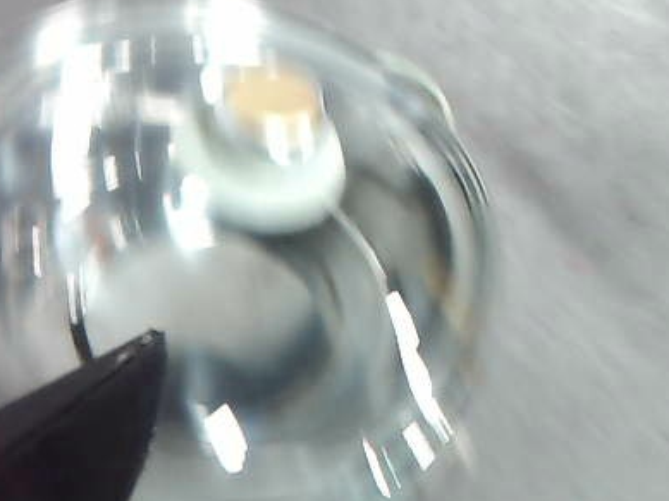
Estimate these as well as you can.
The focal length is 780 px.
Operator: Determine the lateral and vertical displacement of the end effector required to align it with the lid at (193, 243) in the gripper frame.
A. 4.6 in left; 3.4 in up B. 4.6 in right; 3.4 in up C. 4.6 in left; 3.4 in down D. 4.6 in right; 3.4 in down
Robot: C
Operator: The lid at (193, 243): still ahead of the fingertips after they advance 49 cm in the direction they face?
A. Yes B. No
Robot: B
